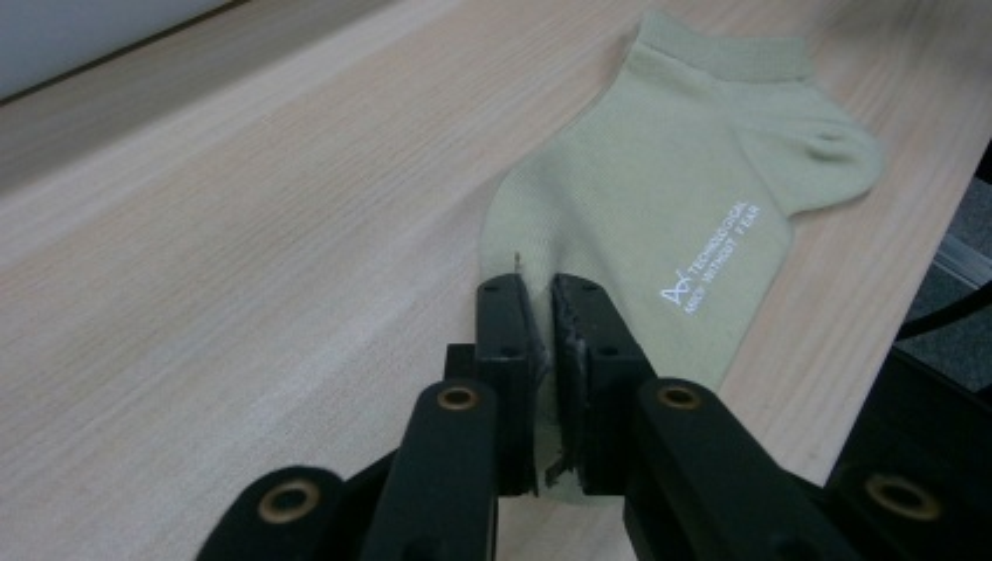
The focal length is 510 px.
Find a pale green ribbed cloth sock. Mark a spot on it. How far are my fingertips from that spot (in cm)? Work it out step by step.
Where the fingertips would meet: pixel (539, 314), depth: about 11.4 cm
Pale green ribbed cloth sock: pixel (649, 204), depth: about 16.7 cm
Ahead = object depth - fingertip depth = 16.7 - 11.4 = 5.3 cm
Right of the fingertips: about 4.1 cm
Down from the fingertips: about -3.3 cm
Total distance = sqrt(ahead^2 + right^2 + down^2) = sqrt(5.3^2 + 4.1^2 + (-3.3)^2) = 7.5 cm
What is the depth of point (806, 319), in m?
0.157
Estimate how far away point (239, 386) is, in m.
0.123
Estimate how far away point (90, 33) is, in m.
0.151
